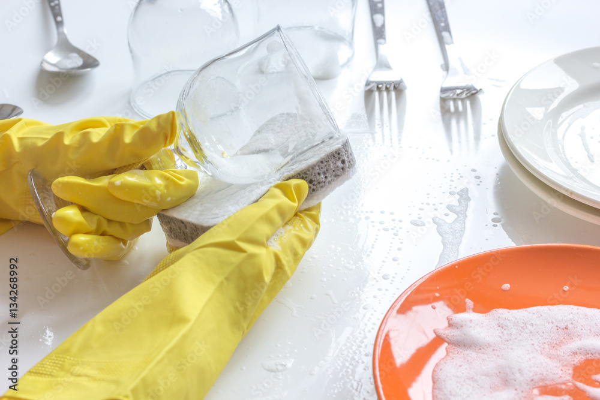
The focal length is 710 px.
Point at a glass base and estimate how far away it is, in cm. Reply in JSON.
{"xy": [47, 212], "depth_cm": 45.1}
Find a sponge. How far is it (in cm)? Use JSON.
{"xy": [236, 197], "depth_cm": 45.5}
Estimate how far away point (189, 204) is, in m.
0.460
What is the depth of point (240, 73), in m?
0.465
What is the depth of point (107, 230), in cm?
44.9
